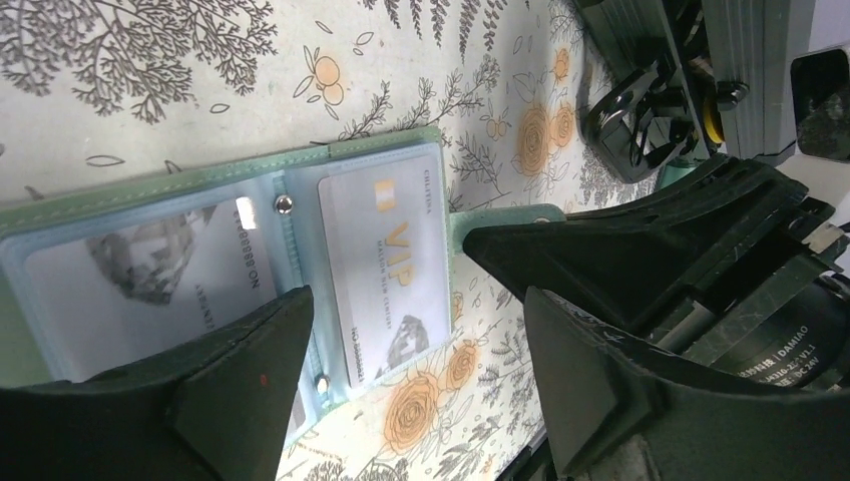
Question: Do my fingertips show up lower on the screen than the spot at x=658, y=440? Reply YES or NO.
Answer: NO.

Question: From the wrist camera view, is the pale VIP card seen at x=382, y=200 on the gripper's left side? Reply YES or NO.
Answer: YES.

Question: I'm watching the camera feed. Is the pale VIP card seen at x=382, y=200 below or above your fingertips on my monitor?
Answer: Above.

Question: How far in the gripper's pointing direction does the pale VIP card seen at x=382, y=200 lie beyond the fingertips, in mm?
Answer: 36

